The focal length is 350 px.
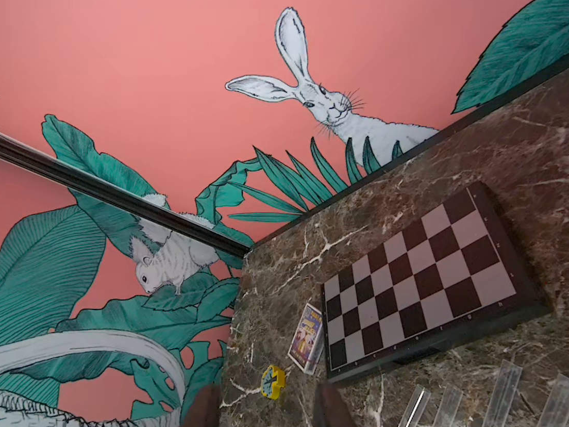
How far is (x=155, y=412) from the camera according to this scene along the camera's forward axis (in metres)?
0.76

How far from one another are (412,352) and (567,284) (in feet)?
0.53

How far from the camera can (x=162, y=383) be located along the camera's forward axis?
0.78 metres

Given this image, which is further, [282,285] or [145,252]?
[145,252]

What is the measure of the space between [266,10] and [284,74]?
9.3 centimetres

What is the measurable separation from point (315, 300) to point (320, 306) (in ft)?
0.09

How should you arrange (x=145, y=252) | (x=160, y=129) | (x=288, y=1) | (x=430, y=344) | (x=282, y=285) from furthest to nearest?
(x=145, y=252)
(x=282, y=285)
(x=160, y=129)
(x=288, y=1)
(x=430, y=344)

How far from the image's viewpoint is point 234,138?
643mm

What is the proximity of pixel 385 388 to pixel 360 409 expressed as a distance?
5.0 cm

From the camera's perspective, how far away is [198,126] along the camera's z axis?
0.63 metres

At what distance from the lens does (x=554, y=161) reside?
0.38 m

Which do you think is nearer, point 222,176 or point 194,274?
point 222,176

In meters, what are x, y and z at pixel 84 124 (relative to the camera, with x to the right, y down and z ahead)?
(-0.406, -0.169, 0.669)

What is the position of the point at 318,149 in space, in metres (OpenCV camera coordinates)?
(0.061, -0.109, 0.635)

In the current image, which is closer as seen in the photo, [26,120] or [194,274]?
[26,120]

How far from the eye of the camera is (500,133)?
0.44 m

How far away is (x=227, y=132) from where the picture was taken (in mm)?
632

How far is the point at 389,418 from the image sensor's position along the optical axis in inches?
17.03

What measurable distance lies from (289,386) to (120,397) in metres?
0.39

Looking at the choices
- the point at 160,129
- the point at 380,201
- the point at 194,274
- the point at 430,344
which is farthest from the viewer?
the point at 194,274

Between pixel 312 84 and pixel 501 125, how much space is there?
254mm

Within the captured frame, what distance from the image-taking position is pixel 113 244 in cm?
81.6

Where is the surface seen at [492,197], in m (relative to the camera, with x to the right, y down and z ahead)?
(0.238, -0.018, 0.413)
